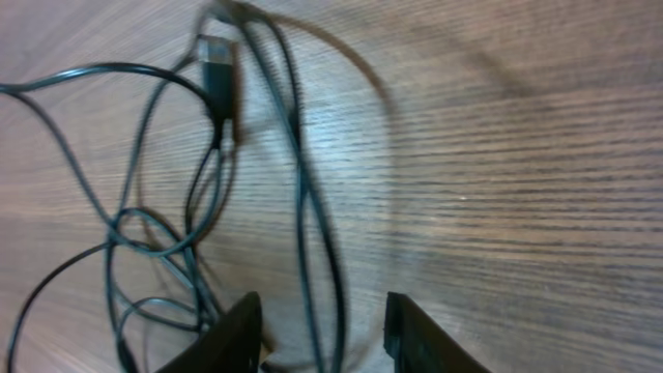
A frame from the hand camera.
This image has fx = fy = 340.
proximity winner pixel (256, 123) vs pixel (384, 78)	pixel (384, 78)
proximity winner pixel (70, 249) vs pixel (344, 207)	pixel (344, 207)
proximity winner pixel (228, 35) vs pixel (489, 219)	pixel (489, 219)
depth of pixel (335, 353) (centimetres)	15.0
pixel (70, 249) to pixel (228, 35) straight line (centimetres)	25.8
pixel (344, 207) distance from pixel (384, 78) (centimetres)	5.4
